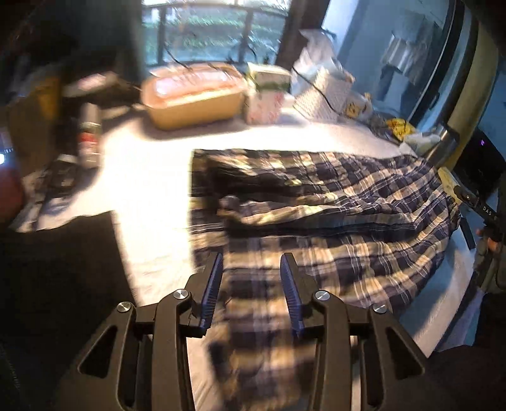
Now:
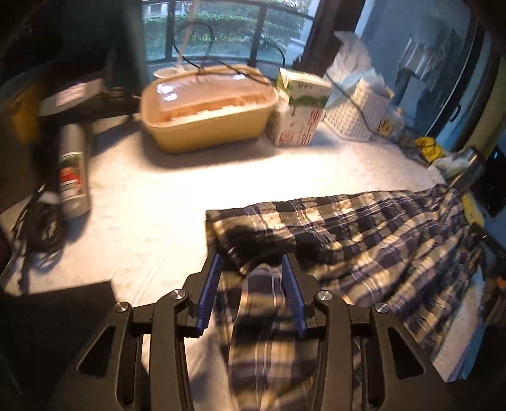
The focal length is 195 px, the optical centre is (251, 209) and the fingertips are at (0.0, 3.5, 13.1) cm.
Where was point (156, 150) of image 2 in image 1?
[153, 128]
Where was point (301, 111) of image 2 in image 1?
[266, 95]
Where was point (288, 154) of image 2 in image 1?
[258, 128]
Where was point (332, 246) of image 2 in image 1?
[292, 183]
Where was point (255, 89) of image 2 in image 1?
[229, 80]
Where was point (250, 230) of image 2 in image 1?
[221, 167]
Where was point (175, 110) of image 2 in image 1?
[167, 95]
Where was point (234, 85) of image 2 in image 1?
[213, 78]
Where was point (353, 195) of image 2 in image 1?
[314, 153]
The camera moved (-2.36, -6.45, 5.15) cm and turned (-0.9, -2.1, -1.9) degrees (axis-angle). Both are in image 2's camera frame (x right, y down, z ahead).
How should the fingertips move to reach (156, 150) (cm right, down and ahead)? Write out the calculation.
In image 1: (153, 128)
Lens distortion: too large to triangulate
Depth by eye ~ 21.9 cm
Right of the camera ~ -12.0 cm
Down from the camera ~ -7.4 cm
Offset = (right, down, depth) - fingertips = (-12.0, -7.4, 21.9) - (0.0, 3.5, 13.1) = (-12.0, -10.9, 8.8) cm
Between the fingers? no
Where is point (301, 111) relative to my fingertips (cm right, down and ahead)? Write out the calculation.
In image 1: (266, 95)
Lens distortion: too large to triangulate
Depth by eye ~ 22.9 cm
Right of the camera ~ 6.7 cm
Down from the camera ~ -13.1 cm
Offset = (right, down, depth) - fingertips = (6.7, -13.1, 22.9) - (0.0, 3.5, 13.1) = (6.7, -16.6, 9.8) cm
Between the fingers? no
